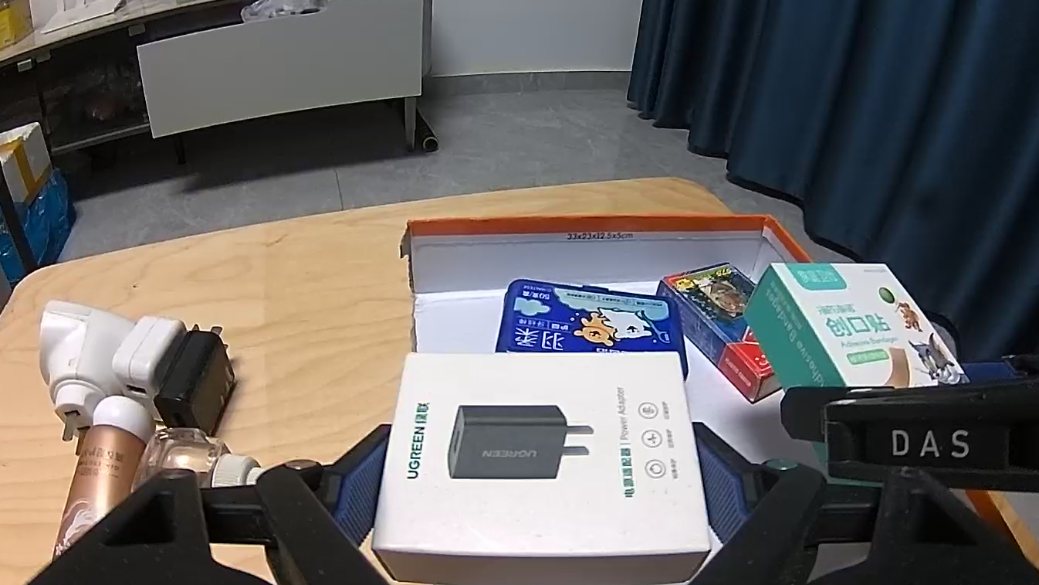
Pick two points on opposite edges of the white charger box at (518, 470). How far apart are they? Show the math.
True span ≈ 7.3 cm
Endpoints: (383, 471), (699, 470)
Apparent span = √((699 − 383)² + (471 − 470)²) = 316 px
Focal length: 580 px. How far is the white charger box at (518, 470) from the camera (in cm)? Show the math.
Distance = focal length × true span ÷ apparent span = 580 × 7.3 ÷ 316 = 13.4 cm
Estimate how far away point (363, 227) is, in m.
0.39
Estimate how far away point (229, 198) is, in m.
1.14
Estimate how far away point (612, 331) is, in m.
0.27
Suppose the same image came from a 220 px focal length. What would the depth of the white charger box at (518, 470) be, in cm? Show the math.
Distance = focal length × true span ÷ apparent span = 220 × 7.3 ÷ 316 = 5.1 cm
